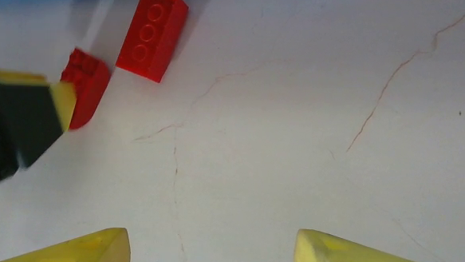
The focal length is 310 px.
How should I move — left/right, up/down — so the gripper aims at the red lego located at (159, 19)?
=> 3.9 centimeters left and 4.2 centimeters up to line up with the red lego located at (159, 19).
Along the direction of approach, how far does the red lego located at (159, 19) lie ahead of the tips?
=> 17.4 centimeters.
